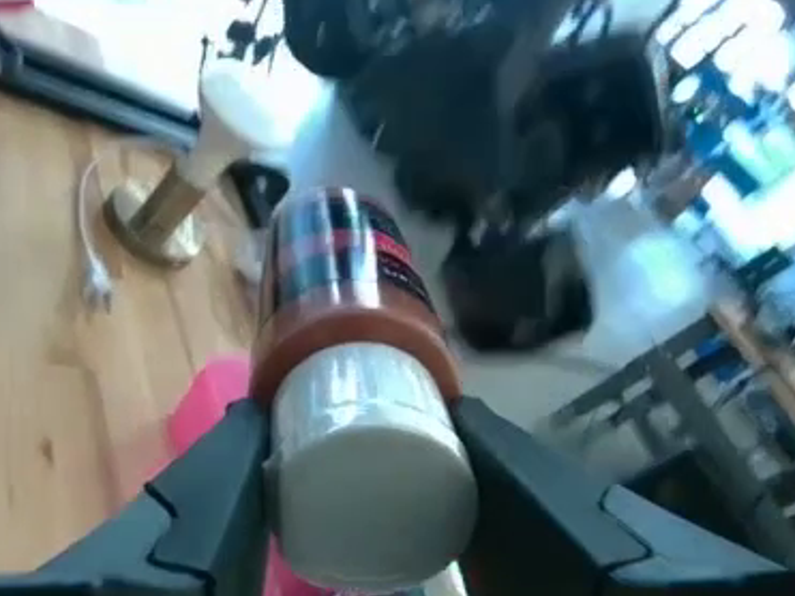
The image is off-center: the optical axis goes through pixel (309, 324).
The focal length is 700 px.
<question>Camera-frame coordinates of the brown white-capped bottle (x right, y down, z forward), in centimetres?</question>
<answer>(0.7, 0.8, 9.5)</answer>
